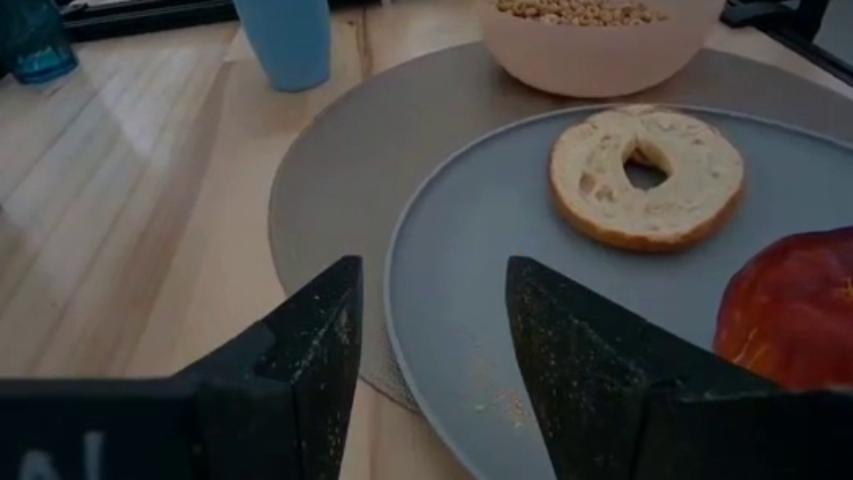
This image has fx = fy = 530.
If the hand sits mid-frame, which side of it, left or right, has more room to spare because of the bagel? left
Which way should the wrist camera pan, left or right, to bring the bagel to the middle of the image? right
